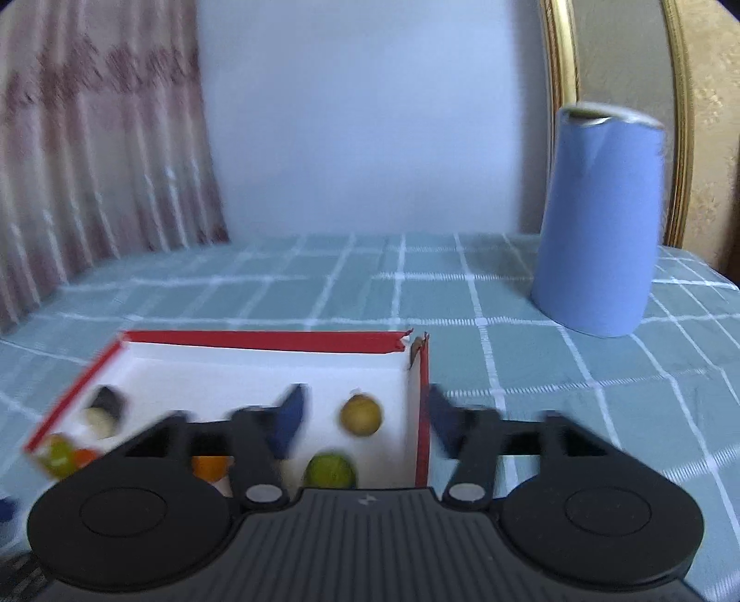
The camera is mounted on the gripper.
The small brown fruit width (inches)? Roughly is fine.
1 in
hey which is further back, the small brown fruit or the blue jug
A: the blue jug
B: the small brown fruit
A
